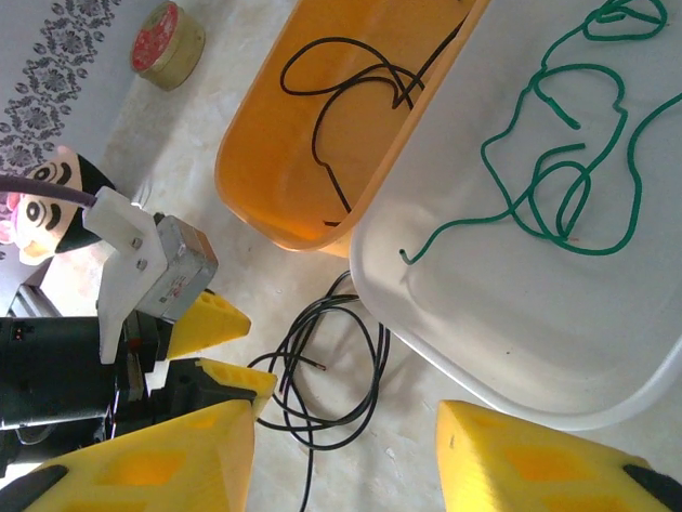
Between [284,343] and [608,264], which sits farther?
[284,343]

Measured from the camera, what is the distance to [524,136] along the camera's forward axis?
0.881 feet

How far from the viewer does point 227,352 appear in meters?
0.37

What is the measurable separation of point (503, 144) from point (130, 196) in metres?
0.45

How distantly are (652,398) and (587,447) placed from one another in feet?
0.38

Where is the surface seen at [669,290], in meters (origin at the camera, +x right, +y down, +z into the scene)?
(0.162, 0.017, 0.206)

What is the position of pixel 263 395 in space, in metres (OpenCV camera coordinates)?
(-0.045, 0.082, 0.248)

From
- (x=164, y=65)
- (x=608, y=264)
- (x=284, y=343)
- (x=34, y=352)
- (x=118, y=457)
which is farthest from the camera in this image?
(x=164, y=65)

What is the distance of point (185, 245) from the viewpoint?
0.20 m

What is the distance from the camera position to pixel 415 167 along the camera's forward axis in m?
0.25

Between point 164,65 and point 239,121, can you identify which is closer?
point 239,121

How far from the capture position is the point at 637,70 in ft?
0.79

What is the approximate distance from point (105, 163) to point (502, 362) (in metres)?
0.58

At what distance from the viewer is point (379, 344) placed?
28.7 cm

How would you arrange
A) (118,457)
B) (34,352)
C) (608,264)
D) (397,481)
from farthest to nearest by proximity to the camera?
(397,481) > (608,264) > (34,352) > (118,457)

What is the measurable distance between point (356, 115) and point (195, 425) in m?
0.31

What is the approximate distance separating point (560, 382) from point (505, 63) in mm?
199

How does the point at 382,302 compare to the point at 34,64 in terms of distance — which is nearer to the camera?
the point at 382,302

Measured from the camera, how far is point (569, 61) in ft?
0.86

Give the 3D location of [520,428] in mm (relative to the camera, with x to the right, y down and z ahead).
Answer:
(32, 31, 75)

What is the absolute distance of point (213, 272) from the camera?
21.3 cm

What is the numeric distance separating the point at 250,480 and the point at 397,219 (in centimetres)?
22.7

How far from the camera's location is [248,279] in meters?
0.38
